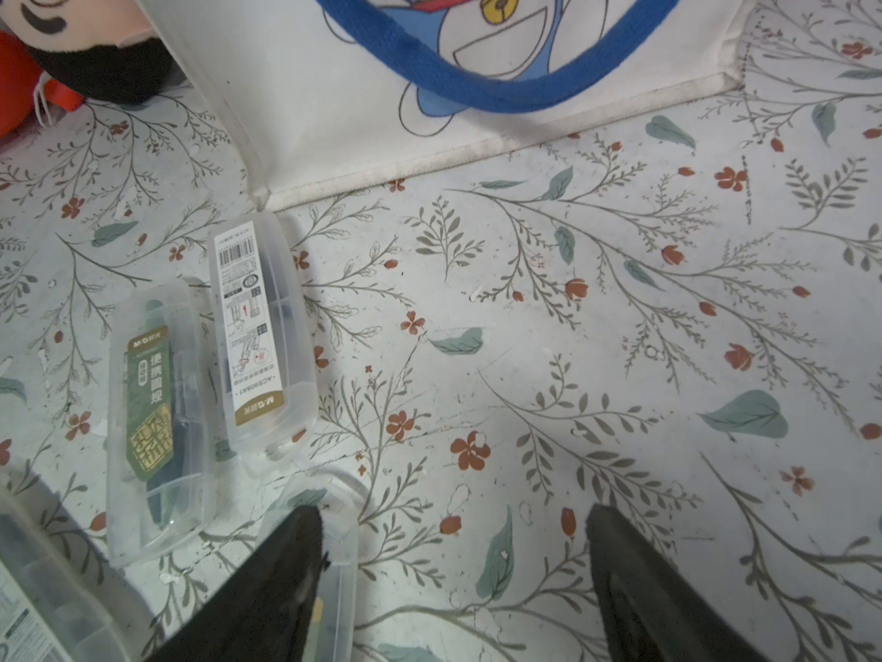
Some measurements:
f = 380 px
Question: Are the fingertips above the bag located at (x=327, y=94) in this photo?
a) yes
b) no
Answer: b

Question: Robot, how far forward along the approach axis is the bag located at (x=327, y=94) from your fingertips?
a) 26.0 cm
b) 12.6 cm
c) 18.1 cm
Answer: c

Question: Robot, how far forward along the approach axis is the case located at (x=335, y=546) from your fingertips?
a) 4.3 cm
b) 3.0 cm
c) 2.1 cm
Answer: a

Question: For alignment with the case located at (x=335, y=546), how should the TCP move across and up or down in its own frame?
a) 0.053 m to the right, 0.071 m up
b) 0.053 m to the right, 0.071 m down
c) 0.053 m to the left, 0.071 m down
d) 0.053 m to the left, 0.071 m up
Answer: c

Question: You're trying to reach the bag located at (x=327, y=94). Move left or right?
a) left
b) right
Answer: a

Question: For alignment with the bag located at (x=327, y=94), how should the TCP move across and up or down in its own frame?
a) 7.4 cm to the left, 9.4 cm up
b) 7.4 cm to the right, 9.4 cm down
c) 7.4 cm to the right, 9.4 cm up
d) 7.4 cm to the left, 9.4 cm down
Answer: a

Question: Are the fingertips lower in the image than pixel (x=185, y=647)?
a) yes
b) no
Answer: b

